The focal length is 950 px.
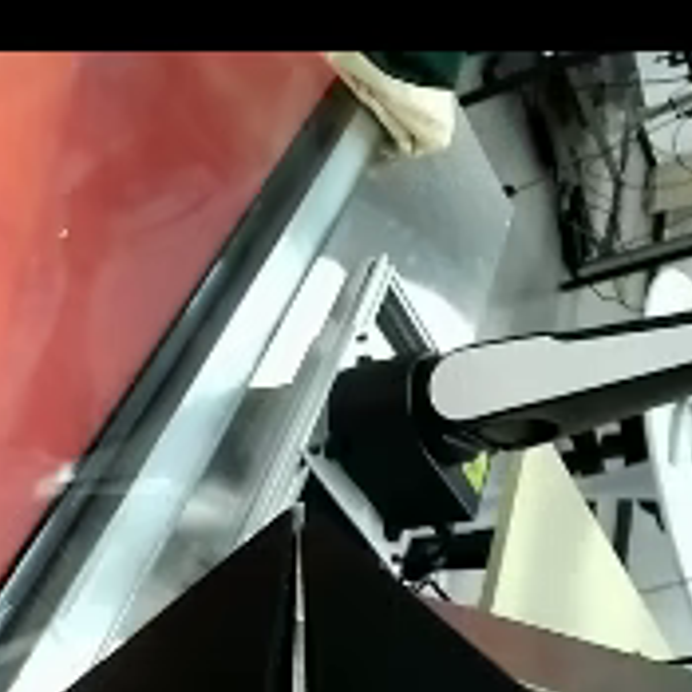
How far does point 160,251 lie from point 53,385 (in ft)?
0.465

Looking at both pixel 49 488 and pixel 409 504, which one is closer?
pixel 49 488

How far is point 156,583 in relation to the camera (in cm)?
56.0

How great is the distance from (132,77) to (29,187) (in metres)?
0.140

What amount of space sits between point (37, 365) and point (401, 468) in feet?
0.916

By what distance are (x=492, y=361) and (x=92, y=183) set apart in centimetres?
29.0

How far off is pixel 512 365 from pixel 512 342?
1.8cm

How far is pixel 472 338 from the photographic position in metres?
1.020

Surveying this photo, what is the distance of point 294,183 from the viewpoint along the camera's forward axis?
2.635 ft

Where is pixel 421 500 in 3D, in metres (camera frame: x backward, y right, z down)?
(-0.711, 0.056, 0.116)

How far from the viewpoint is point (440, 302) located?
3.184ft

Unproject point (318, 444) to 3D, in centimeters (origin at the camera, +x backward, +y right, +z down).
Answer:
(-69.5, -2.0, 7.3)

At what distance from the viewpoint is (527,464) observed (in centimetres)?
95.2

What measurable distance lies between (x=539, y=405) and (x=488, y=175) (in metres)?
0.577

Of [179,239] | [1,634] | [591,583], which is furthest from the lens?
[591,583]

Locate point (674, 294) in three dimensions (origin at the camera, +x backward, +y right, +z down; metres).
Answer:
(-1.829, 0.616, -0.096)

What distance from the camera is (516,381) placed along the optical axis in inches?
25.35

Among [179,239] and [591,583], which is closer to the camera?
[179,239]

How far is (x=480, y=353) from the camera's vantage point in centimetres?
66.6

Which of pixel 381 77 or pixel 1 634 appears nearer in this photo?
pixel 1 634

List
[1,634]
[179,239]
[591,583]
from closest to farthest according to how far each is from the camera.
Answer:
[1,634] < [179,239] < [591,583]

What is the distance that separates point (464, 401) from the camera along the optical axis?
2.156 feet

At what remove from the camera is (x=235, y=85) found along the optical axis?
759 mm
